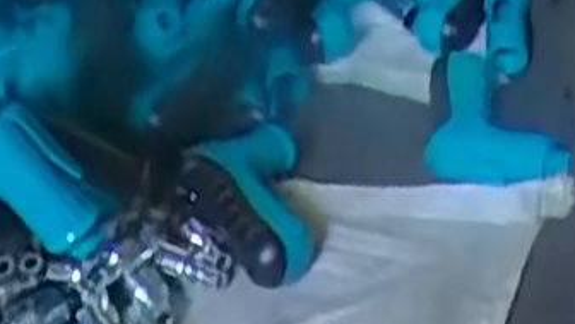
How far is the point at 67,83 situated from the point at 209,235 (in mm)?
121

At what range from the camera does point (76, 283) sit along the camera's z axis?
0.600 metres

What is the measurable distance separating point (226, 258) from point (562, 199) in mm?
196

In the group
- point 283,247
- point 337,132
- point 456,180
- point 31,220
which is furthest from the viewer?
point 337,132

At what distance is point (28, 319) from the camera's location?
0.579m

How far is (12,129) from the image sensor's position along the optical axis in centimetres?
52.6

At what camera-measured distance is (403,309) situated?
1.954ft

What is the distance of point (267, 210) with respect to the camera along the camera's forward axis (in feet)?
2.077

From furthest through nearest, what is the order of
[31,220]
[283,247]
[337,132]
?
1. [337,132]
2. [283,247]
3. [31,220]

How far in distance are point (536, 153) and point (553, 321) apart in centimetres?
11.9

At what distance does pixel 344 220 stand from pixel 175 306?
4.61 inches

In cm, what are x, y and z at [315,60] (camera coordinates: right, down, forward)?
(2.1, -7.5, 82.5)

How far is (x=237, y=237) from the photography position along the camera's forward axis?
635 millimetres

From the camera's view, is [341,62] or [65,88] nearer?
[65,88]

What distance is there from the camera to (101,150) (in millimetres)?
633

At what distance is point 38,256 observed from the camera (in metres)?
0.584

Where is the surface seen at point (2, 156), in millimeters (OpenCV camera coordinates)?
(-136, -2, 527)

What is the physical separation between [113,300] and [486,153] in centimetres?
24.0

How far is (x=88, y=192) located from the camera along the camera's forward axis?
0.570 m

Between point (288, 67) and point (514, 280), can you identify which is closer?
point (514, 280)

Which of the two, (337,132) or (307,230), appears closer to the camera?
(307,230)

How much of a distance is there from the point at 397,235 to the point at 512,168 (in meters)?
0.082

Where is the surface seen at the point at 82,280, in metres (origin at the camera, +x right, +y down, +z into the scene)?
(-0.112, 0.065, 0.605)
